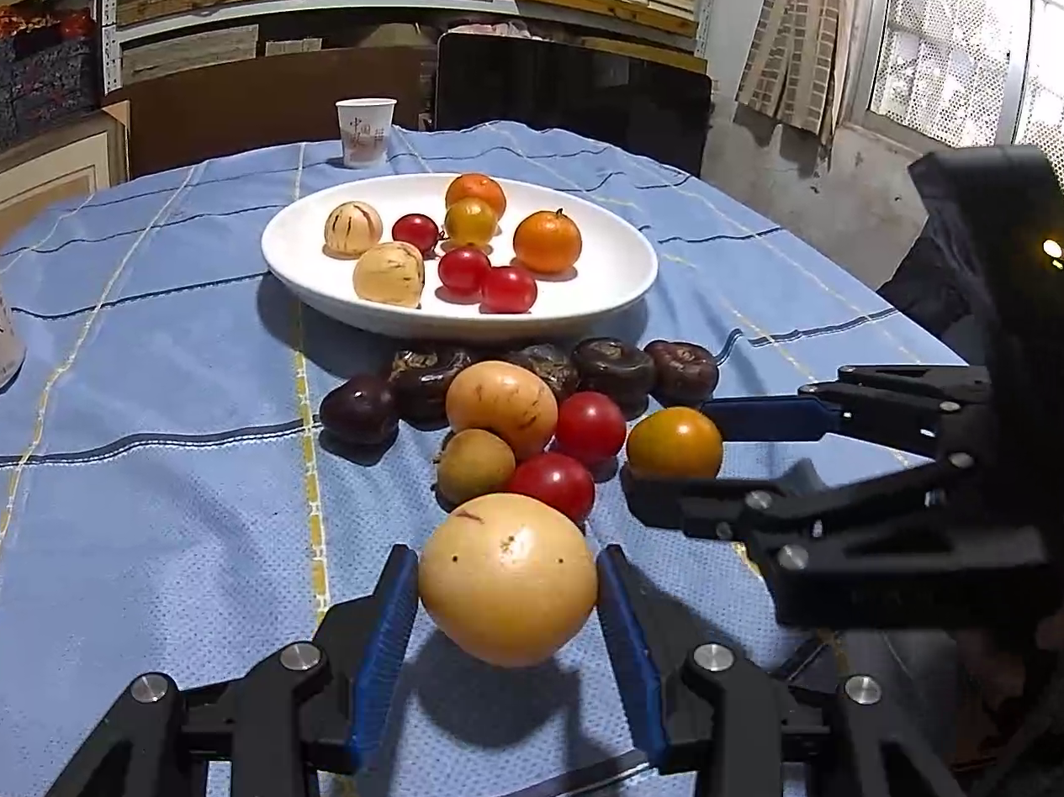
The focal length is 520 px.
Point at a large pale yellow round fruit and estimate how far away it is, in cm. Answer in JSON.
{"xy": [505, 574], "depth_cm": 10.6}
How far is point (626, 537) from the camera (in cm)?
19.0
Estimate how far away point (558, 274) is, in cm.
34.1
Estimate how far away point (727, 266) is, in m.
0.414
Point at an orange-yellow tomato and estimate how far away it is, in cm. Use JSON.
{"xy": [678, 441], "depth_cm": 18.8}
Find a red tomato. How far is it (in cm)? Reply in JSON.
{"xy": [561, 482], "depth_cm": 17.5}
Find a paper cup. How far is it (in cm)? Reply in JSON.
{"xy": [365, 118], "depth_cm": 50.8}
